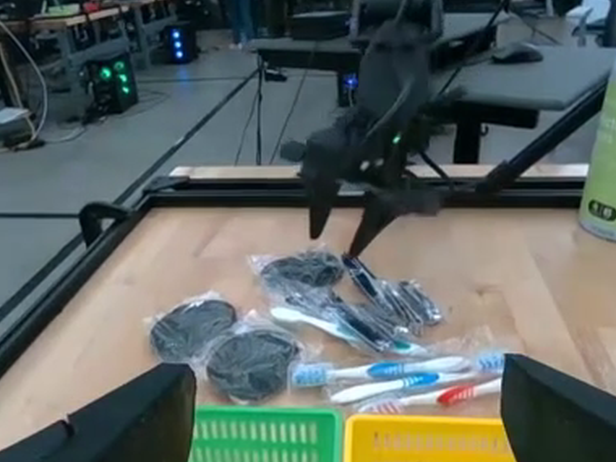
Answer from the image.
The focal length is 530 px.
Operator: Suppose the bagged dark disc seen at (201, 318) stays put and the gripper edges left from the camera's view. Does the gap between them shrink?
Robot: yes
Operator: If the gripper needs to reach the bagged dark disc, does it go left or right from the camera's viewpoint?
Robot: left
